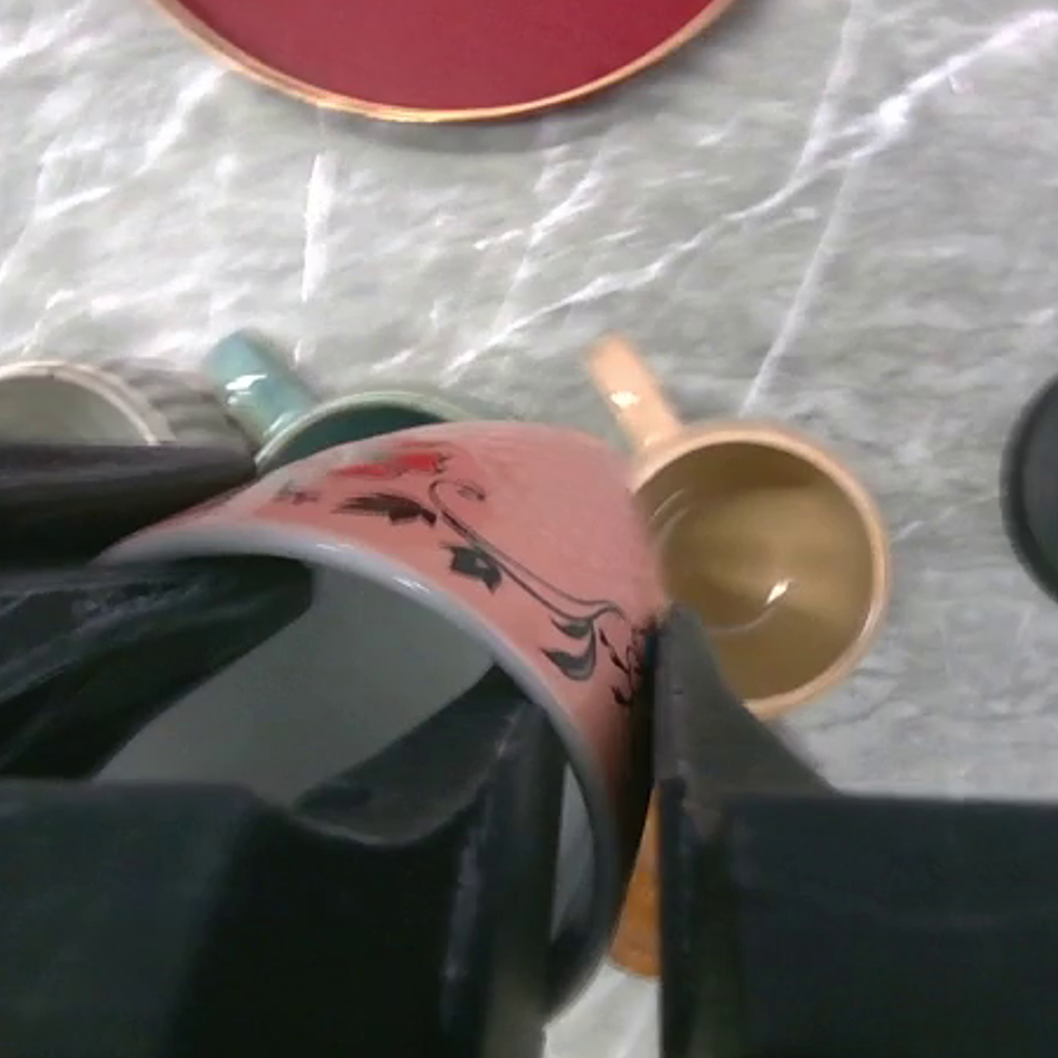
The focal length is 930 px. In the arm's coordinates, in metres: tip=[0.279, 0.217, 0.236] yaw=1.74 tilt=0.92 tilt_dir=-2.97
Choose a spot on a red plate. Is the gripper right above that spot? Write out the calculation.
Red plate: at (409, 36)
Going straight down, the gripper lands at: (610, 625)
Gap right in the picture ≈ -0.092 m
Gap up in the picture ≈ 0.220 m
Picture right, in the arm's axes = (cos(yaw), sin(yaw)) = (cos(1.74), sin(1.74)) = (-0.168, 0.986)
Picture up, in the arm's axes = (-sin(yaw), cos(yaw)) = (-0.986, -0.168)
Move = gap right × picture right + gap up × picture up = -0.092 × (-0.168, 0.986) + 0.220 × (-0.986, -0.168) = (-0.201, -0.128) m
Goal = tip + move = (0.279, 0.217) + (-0.201, -0.128) = (0.078, 0.089) m
Length of the move = √((-0.201)² + (-0.128)²) = 0.238 m
Lined up (within 0.02 m)? 0.238 ≥ 0.02, so no
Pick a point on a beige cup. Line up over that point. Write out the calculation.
Beige cup: at (770, 540)
Going straight down, the gripper lands at: (610, 625)
Gap right in the picture ≈ 0.051 m
Gap up in the picture ≈ 0.016 m
Picture right, in the arm's axes = (cos(yaw), sin(yaw)) = (cos(1.74), sin(1.74)) = (-0.168, 0.986)
Picture up, in the arm's axes = (-sin(yaw), cos(yaw)) = (-0.986, -0.168)
Move = gap right × picture right + gap up × picture up = 0.051 × (-0.168, 0.986) + 0.016 × (-0.986, -0.168) = (-0.024, 0.048) m
Goal = tip + move = (0.279, 0.217) + (-0.024, 0.048) = (0.255, 0.265) m
Length of the move = √((-0.024)² + 0.048²) = 0.054 m
Lined up before moving (within 0.02 m)? 0.054 ≥ 0.02, so no
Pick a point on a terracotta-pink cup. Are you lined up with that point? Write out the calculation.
Terracotta-pink cup: at (468, 545)
Going straight down, the gripper lands at: (610, 625)
Gap right in the picture ≈ -0.016 m
Gap up in the picture ≈ 0.013 m
Picture right, in the arm's axes = (cos(yaw), sin(yaw)) = (cos(1.74), sin(1.74)) = (-0.168, 0.986)
Picture up, in the arm's axes = (-sin(yaw), cos(yaw)) = (-0.986, -0.168)
Move = gap right × picture right + gap up × picture up = -0.016 × (-0.168, 0.986) + 0.013 × (-0.986, -0.168) = (-0.010, -0.018) m
Goal = tip + move = (0.279, 0.217) + (-0.010, -0.018) = (0.269, 0.199) m
Length of the move = √((-0.010)² + (-0.018)²) = 0.021 m
Lined up (within 0.02 m)? 0.021 ≥ 0.02, so no
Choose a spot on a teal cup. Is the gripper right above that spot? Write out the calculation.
Teal cup: at (289, 421)
Going straight down, the gripper lands at: (610, 625)
Gap right in the picture ≈ -0.109 m
Gap up in the picture ≈ 0.053 m
Picture right, in the arm's axes = (cos(yaw), sin(yaw)) = (cos(1.74), sin(1.74)) = (-0.168, 0.986)
Picture up, in the arm's axes = (-sin(yaw), cos(yaw)) = (-0.986, -0.168)
Move = gap right × picture right + gap up × picture up = -0.109 × (-0.168, 0.986) + 0.053 × (-0.986, -0.168) = (-0.034, -0.116) m
Goal = tip + move = (0.279, 0.217) + (-0.034, -0.116) = (0.245, 0.101) m
Length of the move = √((-0.034)² + (-0.116)²) = 0.121 m
Lined up (within 0.02 m)? 0.121 ≥ 0.02, so no
